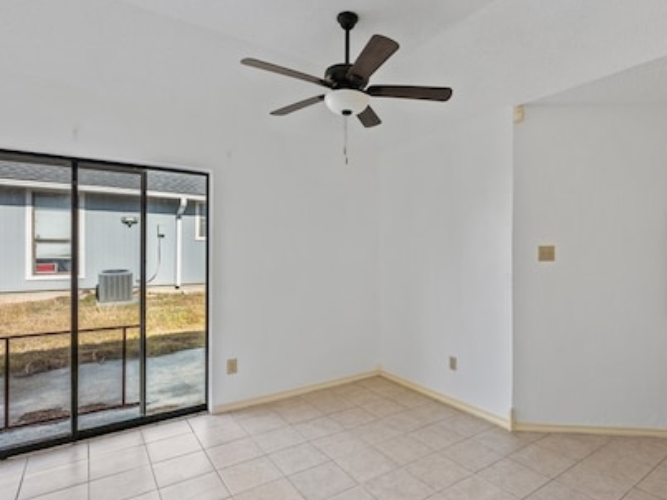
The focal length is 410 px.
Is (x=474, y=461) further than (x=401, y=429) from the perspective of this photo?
No

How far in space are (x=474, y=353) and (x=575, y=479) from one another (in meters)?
1.23

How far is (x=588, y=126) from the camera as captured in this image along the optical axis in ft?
9.59

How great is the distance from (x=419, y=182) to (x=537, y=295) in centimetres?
161

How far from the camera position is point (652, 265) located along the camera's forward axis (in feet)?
9.19

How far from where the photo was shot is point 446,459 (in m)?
2.65

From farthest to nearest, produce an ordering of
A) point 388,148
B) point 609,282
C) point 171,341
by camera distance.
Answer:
1. point 388,148
2. point 171,341
3. point 609,282

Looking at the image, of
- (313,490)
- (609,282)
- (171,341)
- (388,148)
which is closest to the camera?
(313,490)

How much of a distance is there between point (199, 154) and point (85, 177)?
0.83m

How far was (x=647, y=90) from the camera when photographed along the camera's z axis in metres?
2.59

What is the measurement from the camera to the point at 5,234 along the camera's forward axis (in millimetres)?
3008

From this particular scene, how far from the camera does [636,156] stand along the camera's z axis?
9.33ft

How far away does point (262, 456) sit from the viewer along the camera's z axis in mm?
2814

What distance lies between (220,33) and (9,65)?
53.0 inches

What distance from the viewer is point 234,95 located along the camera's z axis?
3.40 metres

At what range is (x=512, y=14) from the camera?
239 centimetres

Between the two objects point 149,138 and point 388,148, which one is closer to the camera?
point 149,138

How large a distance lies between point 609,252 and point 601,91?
3.79ft

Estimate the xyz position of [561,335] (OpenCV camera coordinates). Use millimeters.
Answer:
(1774, 659, 2978)

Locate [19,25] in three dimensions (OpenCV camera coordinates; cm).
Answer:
(-180, -130, 259)

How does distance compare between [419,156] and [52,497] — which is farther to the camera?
[419,156]

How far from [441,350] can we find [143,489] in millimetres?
2526

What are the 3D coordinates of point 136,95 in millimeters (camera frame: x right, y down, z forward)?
(-1423, -1137, 3189)
